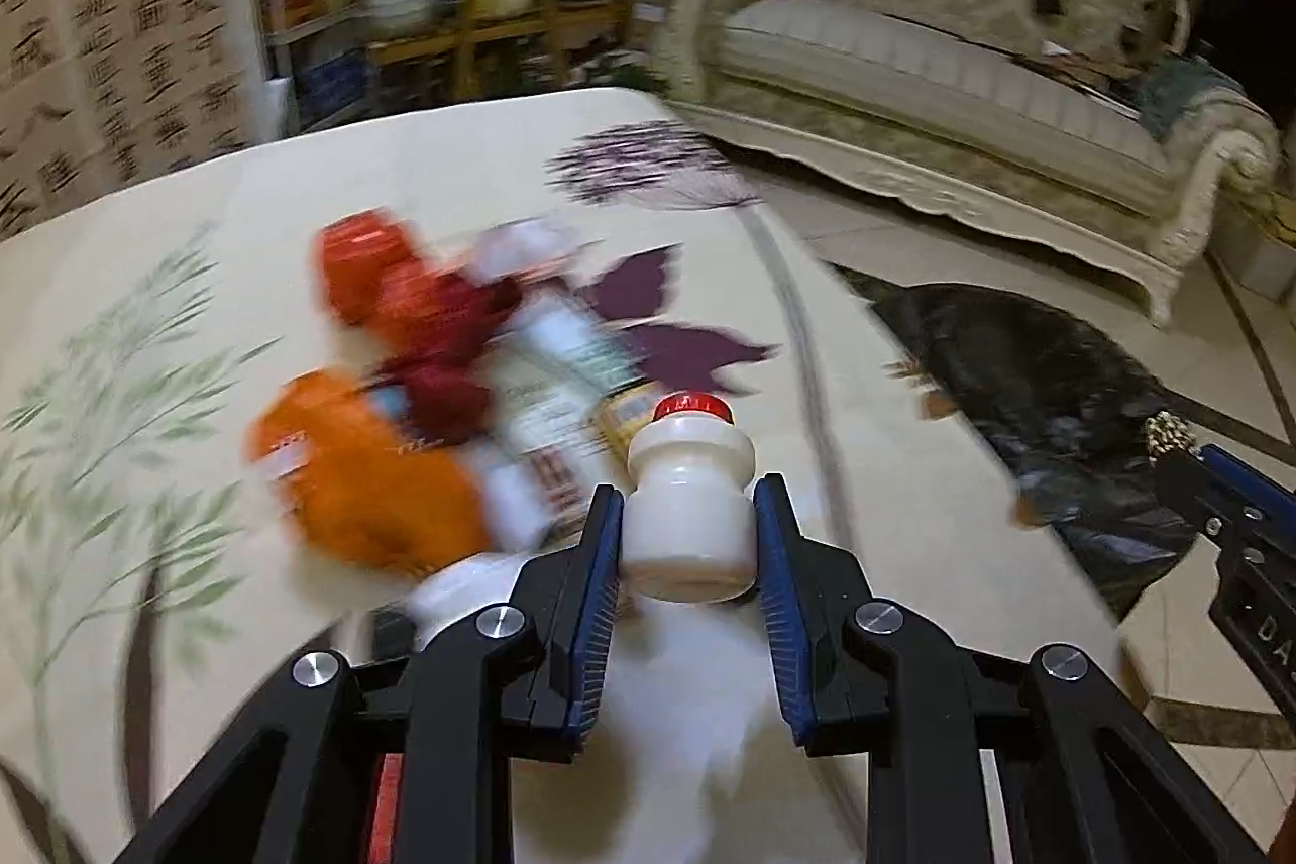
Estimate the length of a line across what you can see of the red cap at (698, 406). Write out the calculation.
Physical size ~ 1.5 cm
Edges: (656, 405), (728, 407)
Size in the image = sqrt((728 - 656)**2 + (407 - 405)**2) = 72 px
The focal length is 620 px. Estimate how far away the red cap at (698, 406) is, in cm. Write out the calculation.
Distance from the camera = focal length * physical size / size in the image = 620 * 1.5 / 72 = 12.9 cm
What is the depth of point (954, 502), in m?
0.198
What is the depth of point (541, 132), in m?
0.388
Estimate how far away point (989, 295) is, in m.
0.442
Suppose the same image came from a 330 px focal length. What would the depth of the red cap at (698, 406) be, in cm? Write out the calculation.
Distance from the camera = focal length * physical size / size in the image = 330 * 1.5 / 72 = 6.9 cm
